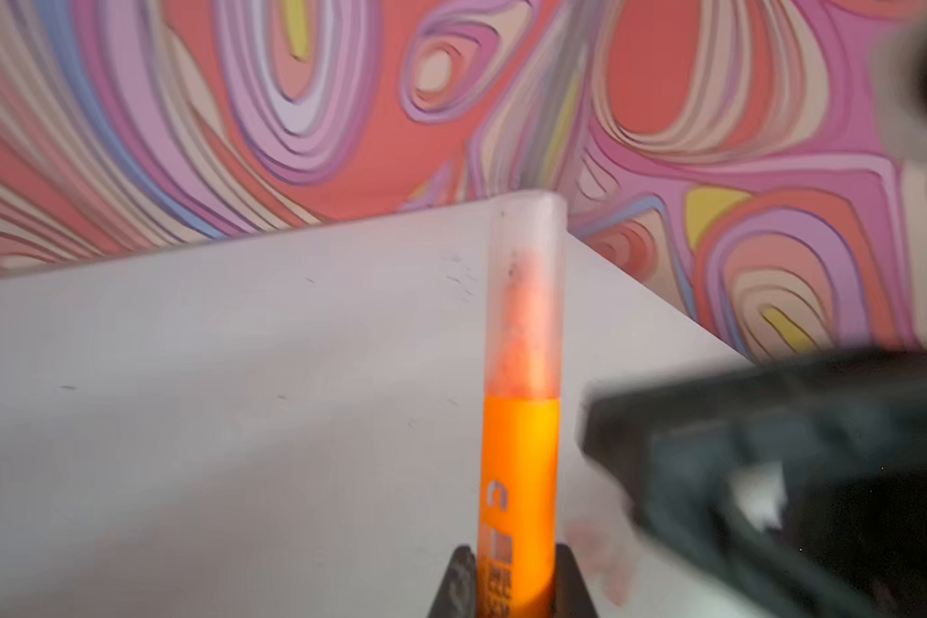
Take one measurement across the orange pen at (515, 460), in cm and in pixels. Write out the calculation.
True span ~ 1.4 cm
Edge pixels: (482, 459), (556, 462)
Span in the image = sqrt((556 - 482)**2 + (462 - 459)**2) = 74 px
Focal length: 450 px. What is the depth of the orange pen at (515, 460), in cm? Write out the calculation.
Distance = focal length * true span / span in the image = 450 * 1.4 / 74 = 8.5 cm
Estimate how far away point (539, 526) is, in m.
0.08
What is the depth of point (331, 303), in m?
0.48
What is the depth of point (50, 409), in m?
0.31
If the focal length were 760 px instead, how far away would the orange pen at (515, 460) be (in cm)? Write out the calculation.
Distance = focal length * true span / span in the image = 760 * 1.4 / 74 = 14.4 cm
